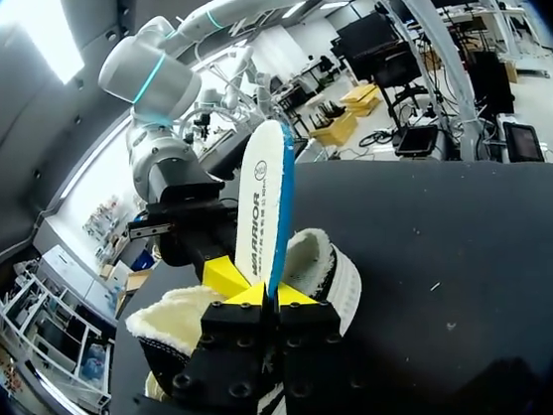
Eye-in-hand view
point (x=341, y=36) depth from viewpoint	108.4 centimetres
point (x=303, y=62) → point (x=341, y=36) length	490.9 centimetres
measured depth of point (x=303, y=62)	498.2 centimetres
